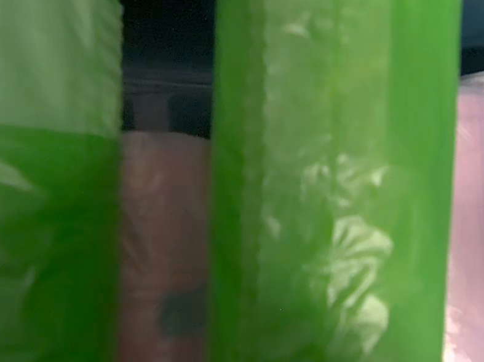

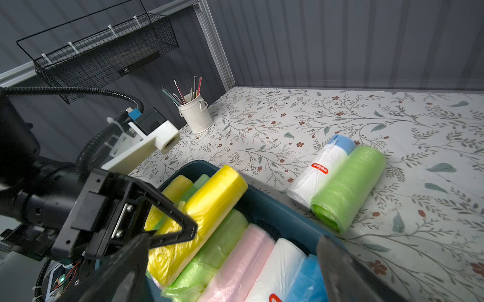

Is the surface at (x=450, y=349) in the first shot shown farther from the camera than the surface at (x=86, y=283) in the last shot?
yep

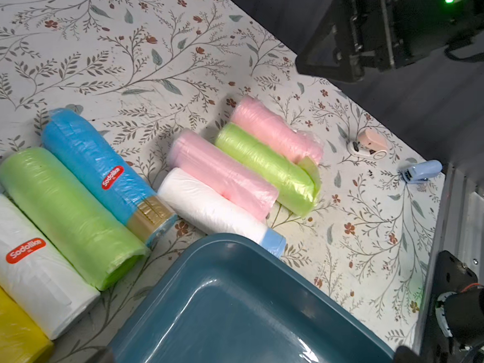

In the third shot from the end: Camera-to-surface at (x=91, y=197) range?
~0.076 m

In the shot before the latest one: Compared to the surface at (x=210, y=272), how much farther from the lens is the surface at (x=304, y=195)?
~0.038 m

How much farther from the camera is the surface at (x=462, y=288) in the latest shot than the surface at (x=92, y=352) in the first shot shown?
0.323 m

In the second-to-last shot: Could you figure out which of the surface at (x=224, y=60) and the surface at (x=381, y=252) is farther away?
the surface at (x=224, y=60)

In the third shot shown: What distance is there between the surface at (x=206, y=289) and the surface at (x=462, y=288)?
~0.390 m

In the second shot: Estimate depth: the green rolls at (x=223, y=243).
~0.250 m

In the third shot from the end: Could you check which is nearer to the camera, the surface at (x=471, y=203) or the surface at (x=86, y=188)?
the surface at (x=86, y=188)

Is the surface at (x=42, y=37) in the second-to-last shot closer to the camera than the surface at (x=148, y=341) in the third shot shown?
nope

